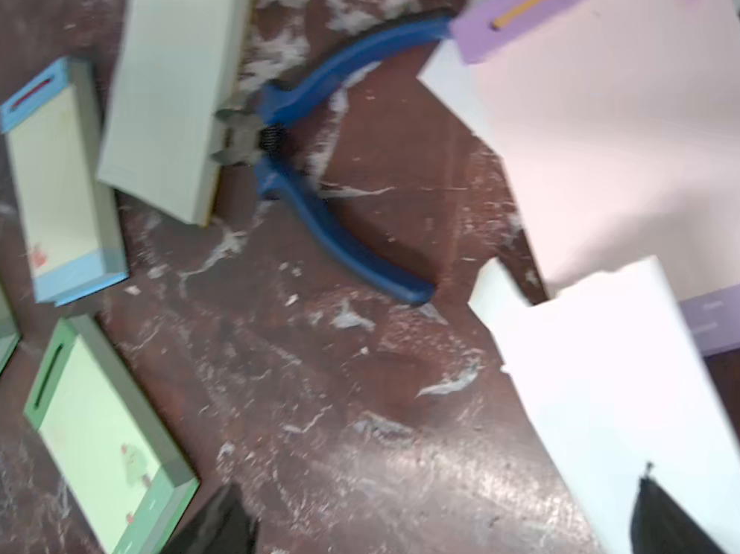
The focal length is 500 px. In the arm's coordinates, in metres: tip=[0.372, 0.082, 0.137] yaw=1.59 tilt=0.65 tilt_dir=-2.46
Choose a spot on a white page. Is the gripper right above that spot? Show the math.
White page: at (603, 362)
Spot straight below the gripper: (558, 376)
Gap right in the picture ≈ 0.017 m
Gap up in the picture ≈ 0.008 m
Picture right, in the arm's axes = (cos(yaw), sin(yaw)) = (cos(1.59), sin(1.59)) = (-0.019, 1.000)
Picture up, in the arm's axes = (-sin(yaw), cos(yaw)) = (-1.000, -0.019)
Move = gap right × picture right + gap up × picture up = 0.017 × (-0.019, 1.000) + 0.008 × (-1.000, -0.019) = (-0.008, 0.017) m
Target = tip + move = (0.372, 0.082) + (-0.008, 0.017) = (0.364, 0.099) m
Distance to move = √((-0.008)² + 0.017²) = 0.019 m
Lined up (within 0.02 m)? 0.019 < 0.02, so yes
